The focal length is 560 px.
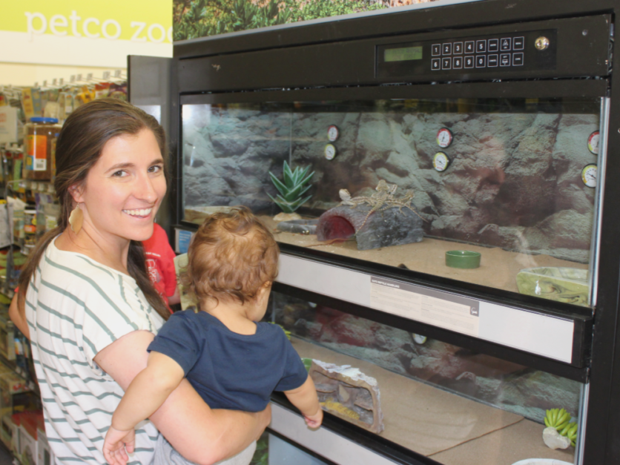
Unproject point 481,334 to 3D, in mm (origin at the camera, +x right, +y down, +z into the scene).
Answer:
(347, 205, 1148)

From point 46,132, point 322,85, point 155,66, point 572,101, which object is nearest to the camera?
point 572,101

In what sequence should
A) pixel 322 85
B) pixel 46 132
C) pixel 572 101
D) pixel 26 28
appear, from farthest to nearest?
pixel 26 28 → pixel 46 132 → pixel 322 85 → pixel 572 101

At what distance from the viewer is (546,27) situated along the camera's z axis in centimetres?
102

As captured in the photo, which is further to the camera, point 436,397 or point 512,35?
point 436,397

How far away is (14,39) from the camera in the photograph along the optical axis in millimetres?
5239

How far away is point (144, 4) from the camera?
5.73 metres

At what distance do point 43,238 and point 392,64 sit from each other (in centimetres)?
92

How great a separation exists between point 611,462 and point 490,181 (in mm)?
612

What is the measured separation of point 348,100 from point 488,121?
0.35 m

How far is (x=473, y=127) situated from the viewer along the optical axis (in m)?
1.31

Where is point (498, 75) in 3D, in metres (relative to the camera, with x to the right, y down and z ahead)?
(0.36, -0.30, 1.08)

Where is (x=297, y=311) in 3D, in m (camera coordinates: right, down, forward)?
(-0.04, 0.27, 1.91)

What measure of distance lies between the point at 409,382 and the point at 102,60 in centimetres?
506

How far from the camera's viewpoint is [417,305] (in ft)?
4.13

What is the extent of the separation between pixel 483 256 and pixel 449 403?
452 mm

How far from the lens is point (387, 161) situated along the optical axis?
1.54m

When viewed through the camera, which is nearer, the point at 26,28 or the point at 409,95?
the point at 409,95

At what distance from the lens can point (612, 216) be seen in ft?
3.19

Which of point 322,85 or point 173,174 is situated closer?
point 322,85

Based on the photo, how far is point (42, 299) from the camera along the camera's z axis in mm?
1148

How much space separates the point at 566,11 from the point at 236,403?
99 centimetres

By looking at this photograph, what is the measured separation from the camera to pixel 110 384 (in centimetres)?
114
